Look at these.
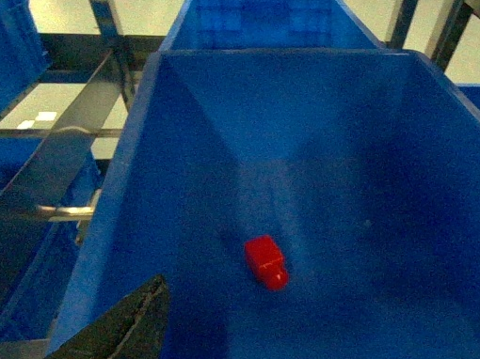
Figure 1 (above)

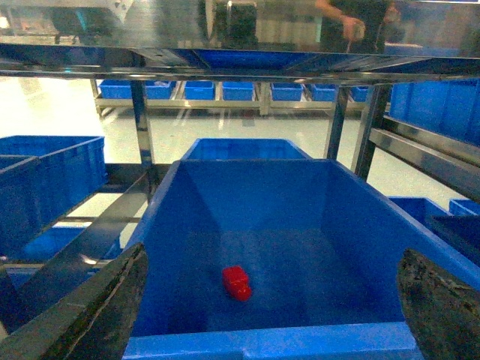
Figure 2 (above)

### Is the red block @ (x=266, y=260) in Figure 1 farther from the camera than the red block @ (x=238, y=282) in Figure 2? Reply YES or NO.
NO

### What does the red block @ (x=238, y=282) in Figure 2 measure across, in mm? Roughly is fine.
45

